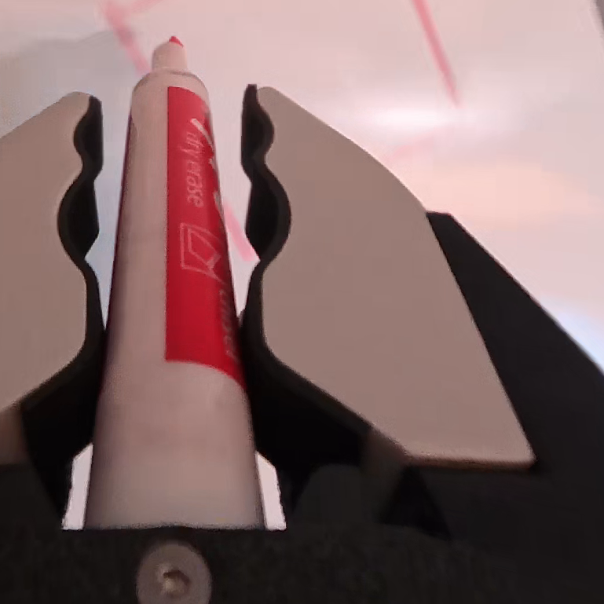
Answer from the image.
Q: Find which of the surface at (13, 230) and the surface at (122, 565) lies farther from the camera.
Options: the surface at (13, 230) | the surface at (122, 565)
A: the surface at (13, 230)
Q: Find which of the surface at (274, 214) and the surface at (267, 32) lies farther from the camera.
Options: the surface at (274, 214) | the surface at (267, 32)
A: the surface at (267, 32)
Q: Find which of the surface at (336, 294) and the surface at (539, 174) lies farther from the camera.
Options: the surface at (336, 294) | the surface at (539, 174)
A: the surface at (539, 174)
Q: Could you estimate how far the surface at (482, 519) is from the camera?
Options: 6.9 centimetres | 1.9 centimetres | 3.6 centimetres
A: 6.9 centimetres
Q: What's the straight distance from the surface at (274, 214) over to the surface at (539, 174)?
Options: 14.3 centimetres | 35.5 centimetres | 22.5 centimetres
A: 14.3 centimetres
